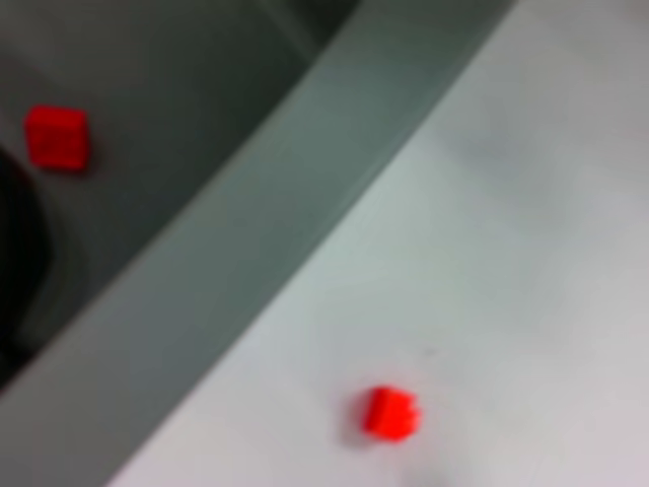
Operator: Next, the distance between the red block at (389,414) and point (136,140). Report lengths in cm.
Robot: 12.1
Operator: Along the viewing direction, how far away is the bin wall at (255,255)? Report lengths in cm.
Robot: 5.2
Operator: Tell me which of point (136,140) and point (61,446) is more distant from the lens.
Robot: point (136,140)
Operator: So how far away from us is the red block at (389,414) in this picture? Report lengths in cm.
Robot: 19.5
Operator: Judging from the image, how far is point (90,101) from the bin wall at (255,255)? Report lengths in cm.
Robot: 17.5
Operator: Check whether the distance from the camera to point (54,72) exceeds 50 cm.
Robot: Nope.
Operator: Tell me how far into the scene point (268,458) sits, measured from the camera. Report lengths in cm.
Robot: 19.8
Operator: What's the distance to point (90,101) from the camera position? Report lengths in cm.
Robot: 20.6
